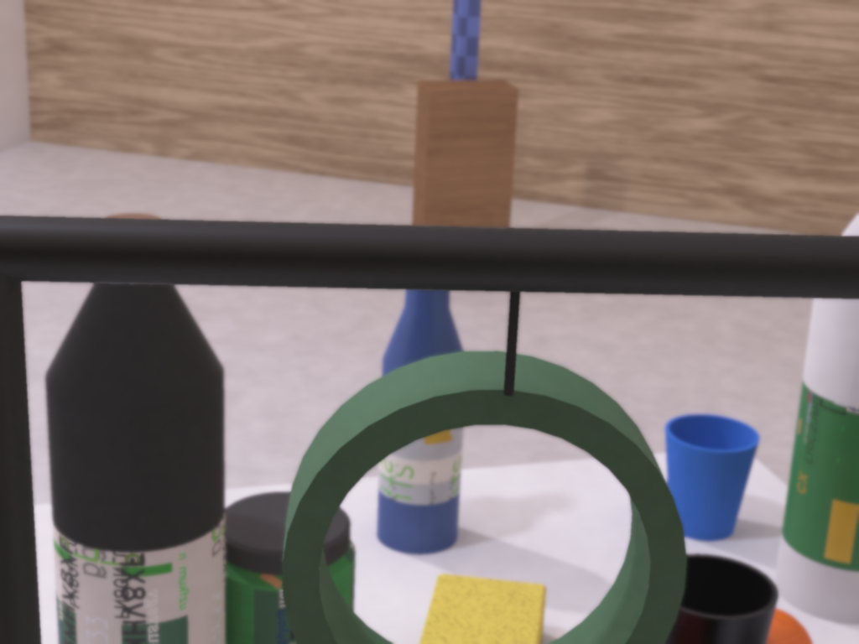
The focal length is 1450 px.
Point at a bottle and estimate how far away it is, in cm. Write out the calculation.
Pixel: (137, 471)
Endpoints: (49, 464), (224, 463)
Size in the image = √((224 − 49)² + (464 − 463)²) = 175 px
True size ≈ 8.5 cm
Depth = focal length × true size ÷ size in the image = 1450 × 8.5 ÷ 175 = 70.4 cm
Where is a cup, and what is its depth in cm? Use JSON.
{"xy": [709, 472], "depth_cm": 104.9}
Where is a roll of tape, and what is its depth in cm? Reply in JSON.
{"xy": [481, 402], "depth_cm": 31.7}
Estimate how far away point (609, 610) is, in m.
0.356
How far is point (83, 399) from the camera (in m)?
0.687
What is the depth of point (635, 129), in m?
4.292
